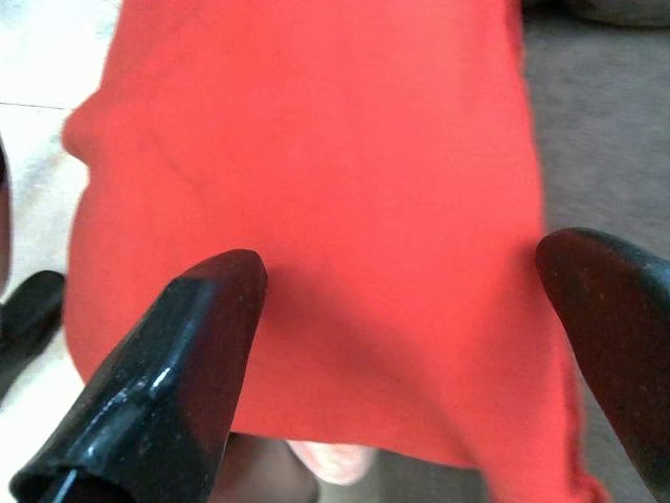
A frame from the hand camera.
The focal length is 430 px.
Would you say the point at <519, 402> sits under 0.2 m away from the camera?
Yes.

Range to the point at <500, 180>? (Unit: metres)
0.106 m.

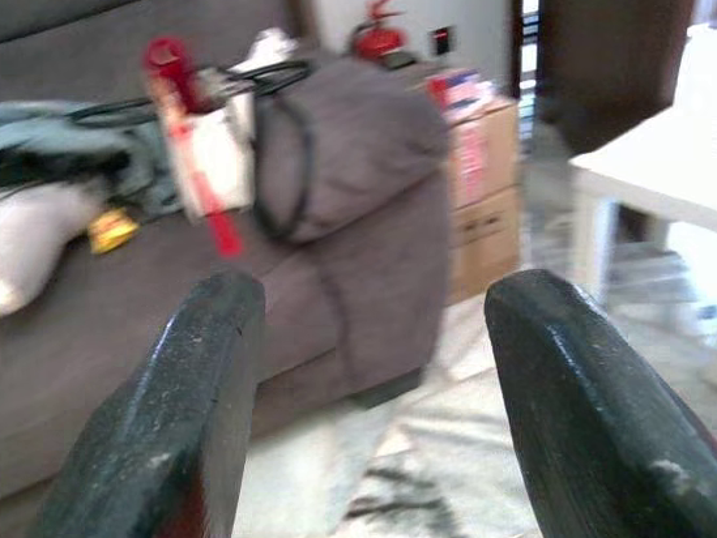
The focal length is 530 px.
Would you say the point at <498, 214> sits under 0.55 m away from the camera?
No.

Range to the point at <402, 453>? (Unit: metres)
0.943 m.

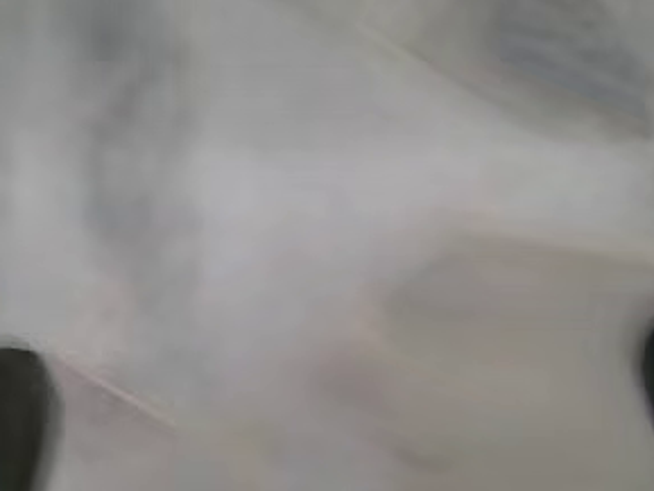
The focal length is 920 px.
Would you say the point at <116, 240> sits under 2 m away from the camera?
Yes.

Range to the point at <243, 191>? (Unit: metres)
0.698 m.

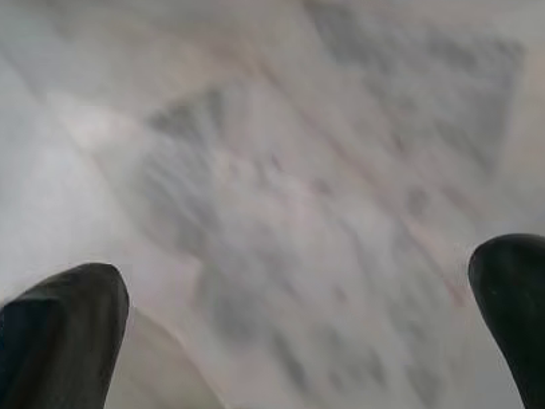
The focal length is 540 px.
Would you say the point at <182, 278> sits under 1 m away from the camera?
Yes.

Range to the point at <272, 191>? (Unit: metres)
0.673 m.

